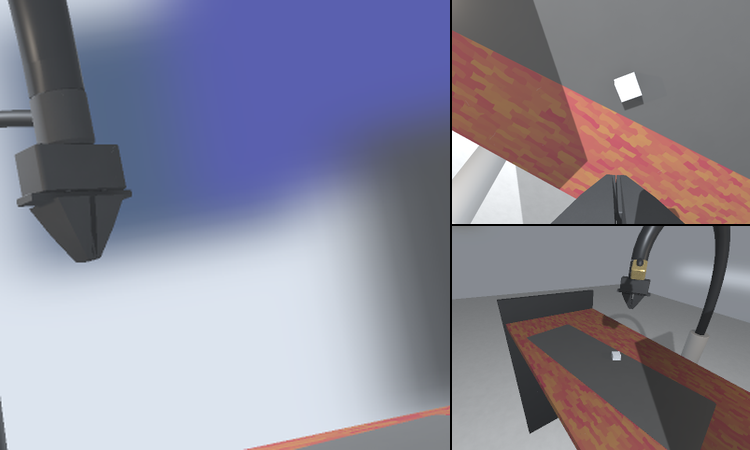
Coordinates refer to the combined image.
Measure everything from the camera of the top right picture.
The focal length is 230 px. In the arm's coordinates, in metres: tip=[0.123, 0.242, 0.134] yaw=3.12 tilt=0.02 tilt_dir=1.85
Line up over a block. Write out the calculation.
Block: at (627, 87)
Where the gripper would land: (610, 75)
Error right in the image ≈ 0.024 m
Error up in the image ≈ -0.007 m
Image right, in the arm's axes = (cos(yaw), sin(yaw)) = (cos(3.12), sin(3.12)) = (-1.000, 0.022)
Image up, in the arm's axes = (-sin(yaw), cos(yaw)) = (-0.022, -1.000)
Move = error right × image right + error up × image up = 0.024 × (-1.000, 0.022) + (-0.007) × (-0.022, -1.000) = (-0.024, 0.008) m
New position = tip + move = (0.123, 0.242) + (-0.024, 0.008) = (0.099, 0.250) m
Distance to move = √((-0.024)² + 0.008²) = 0.025 m
Lined up to begin with (within 0.02 m)? 0.025 ≥ 0.02, so no
